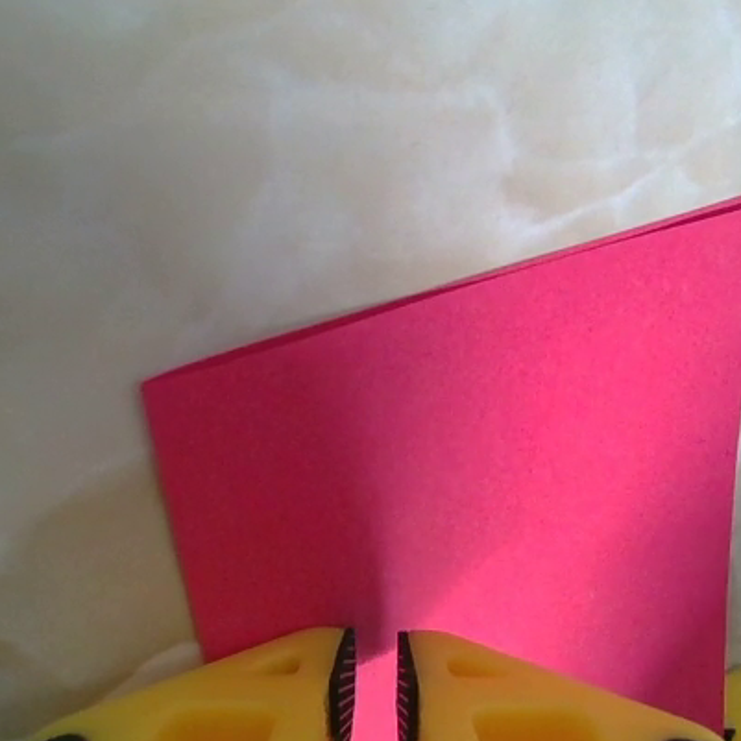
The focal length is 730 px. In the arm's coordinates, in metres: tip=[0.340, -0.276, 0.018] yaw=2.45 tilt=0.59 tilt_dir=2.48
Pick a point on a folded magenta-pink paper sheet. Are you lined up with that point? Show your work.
Folded magenta-pink paper sheet: at (473, 486)
Where the gripper would land: (368, 656)
Error right in the image ≈ 0.015 m
Error up in the image ≈ 0.021 m
Image right, in the arm's axes = (cos(yaw), sin(yaw)) = (cos(2.45), sin(2.45)) = (-0.770, 0.638)
Image up, in the arm's axes = (-sin(yaw), cos(yaw)) = (-0.638, -0.770)
Move = error right · image right + error up · image up = 0.015 · (-0.770, 0.638) + 0.021 · (-0.638, -0.770) = (-0.025, -0.007) m
New position = tip + move = (0.340, -0.276) + (-0.025, -0.007) = (0.315, -0.283) m
Length of the move = √((-0.025)² + (-0.007)²) = 0.026 m
Lined up (within 0.02 m)? 0.026 ≥ 0.02, so no
